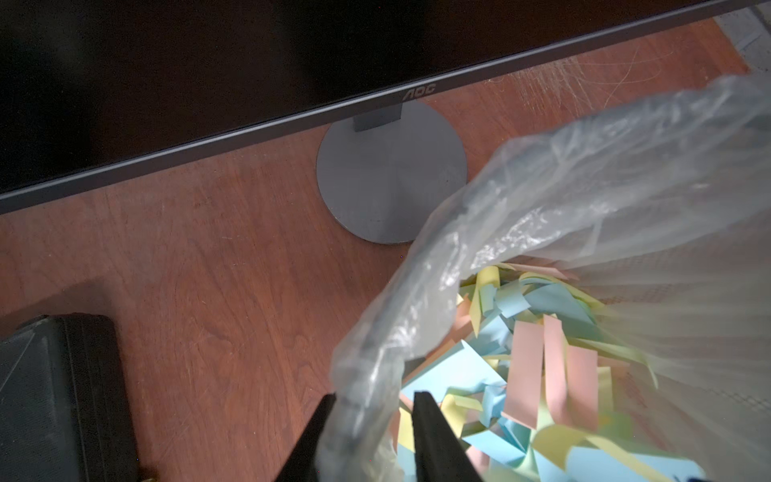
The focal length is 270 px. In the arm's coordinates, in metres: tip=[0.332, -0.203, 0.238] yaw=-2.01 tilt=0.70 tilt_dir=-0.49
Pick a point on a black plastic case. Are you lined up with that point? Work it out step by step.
Black plastic case: pixel (65, 417)
Going straight down, the gripper lands at: (381, 396)
Offset right in the picture ≈ -0.277 m
Offset up in the picture ≈ -0.059 m
Picture right, in the arm's axes = (cos(yaw), sin(yaw)) = (cos(-2.01), sin(-2.01)) = (-0.425, -0.905)
Picture up, in the arm's axes = (-sin(yaw), cos(yaw)) = (0.905, -0.425)
Move = offset right × picture right + offset up × picture up = -0.277 × (-0.425, -0.905) + (-0.059) × (0.905, -0.425) = (0.064, 0.276) m
Goal = tip + move = (0.332, -0.203) + (0.064, 0.276) = (0.396, 0.073) m
Length of the move = √(0.064² + 0.276²) = 0.283 m
Lined up (within 0.02 m)? 0.283 ≥ 0.02, so no
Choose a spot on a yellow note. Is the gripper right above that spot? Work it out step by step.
Yellow note: pixel (552, 437)
Going straight down, the gripper lands at: (381, 396)
Offset right in the picture ≈ 0.110 m
Offset up in the picture ≈ -0.046 m
Picture right, in the arm's axes = (cos(yaw), sin(yaw)) = (cos(-2.01), sin(-2.01)) = (-0.425, -0.905)
Picture up, in the arm's axes = (-sin(yaw), cos(yaw)) = (0.905, -0.425)
Move = offset right × picture right + offset up × picture up = 0.110 × (-0.425, -0.905) + (-0.046) × (0.905, -0.425) = (-0.088, -0.080) m
Goal = tip + move = (0.332, -0.203) + (-0.088, -0.080) = (0.244, -0.283) m
Length of the move = √((-0.088)² + (-0.080)²) = 0.119 m
Lined up (within 0.02 m)? 0.119 ≥ 0.02, so no
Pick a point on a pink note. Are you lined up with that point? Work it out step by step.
Pink note: pixel (523, 389)
Going straight down, the gripper lands at: (381, 396)
Offset right in the picture ≈ 0.091 m
Offset up in the picture ≈ -0.017 m (measured in the arm's xy plane; from this camera angle, the point appears above the landing spot)
Picture right, in the arm's axes = (cos(yaw), sin(yaw)) = (cos(-2.01), sin(-2.01)) = (-0.425, -0.905)
Picture up, in the arm's axes = (-sin(yaw), cos(yaw)) = (0.905, -0.425)
Move = offset right × picture right + offset up × picture up = 0.091 × (-0.425, -0.905) + (-0.017) × (0.905, -0.425) = (-0.054, -0.075) m
Goal = tip + move = (0.332, -0.203) + (-0.054, -0.075) = (0.278, -0.278) m
Length of the move = √((-0.054)² + (-0.075)²) = 0.092 m
Lined up (within 0.02 m)? 0.092 ≥ 0.02, so no
